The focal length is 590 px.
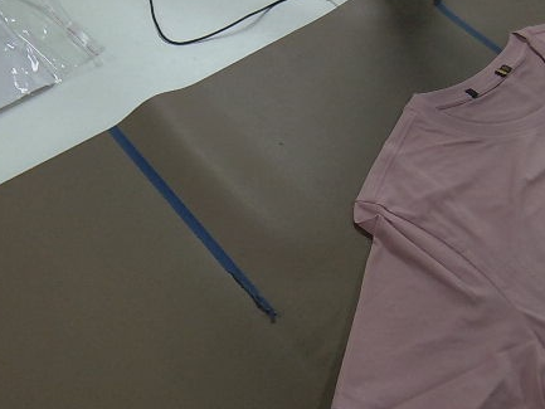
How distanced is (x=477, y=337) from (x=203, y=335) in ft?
0.72

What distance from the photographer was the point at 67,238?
1.634 feet

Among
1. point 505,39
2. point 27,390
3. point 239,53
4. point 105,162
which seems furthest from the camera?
point 239,53

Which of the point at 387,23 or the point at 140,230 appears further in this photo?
the point at 387,23

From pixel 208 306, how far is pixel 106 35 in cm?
48.5

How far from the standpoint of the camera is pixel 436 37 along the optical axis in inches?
26.51

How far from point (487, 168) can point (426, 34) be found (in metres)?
0.19

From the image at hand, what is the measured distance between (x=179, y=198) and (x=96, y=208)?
7.4 centimetres

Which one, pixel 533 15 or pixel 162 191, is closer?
pixel 162 191

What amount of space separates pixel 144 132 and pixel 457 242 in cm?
30.9

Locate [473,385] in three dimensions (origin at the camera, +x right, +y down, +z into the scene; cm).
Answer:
(15.3, 13.8, 44.6)

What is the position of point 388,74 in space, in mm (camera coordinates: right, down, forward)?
(122, -136, 635)

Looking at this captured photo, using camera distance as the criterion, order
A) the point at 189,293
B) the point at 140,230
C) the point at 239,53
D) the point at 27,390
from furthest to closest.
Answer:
the point at 239,53
the point at 140,230
the point at 189,293
the point at 27,390

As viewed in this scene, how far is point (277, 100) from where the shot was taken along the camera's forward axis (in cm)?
60.5

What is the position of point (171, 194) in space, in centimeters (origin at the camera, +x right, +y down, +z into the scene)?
(-9.2, -0.9, 53.1)

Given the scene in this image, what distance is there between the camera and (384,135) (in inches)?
23.13

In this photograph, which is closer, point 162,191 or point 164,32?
point 162,191

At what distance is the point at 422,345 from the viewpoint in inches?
18.24

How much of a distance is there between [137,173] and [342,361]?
9.93 inches

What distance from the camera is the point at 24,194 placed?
52.1 cm

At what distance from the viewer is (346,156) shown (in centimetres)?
56.9

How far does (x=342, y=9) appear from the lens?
0.69 metres

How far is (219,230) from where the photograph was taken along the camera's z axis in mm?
512
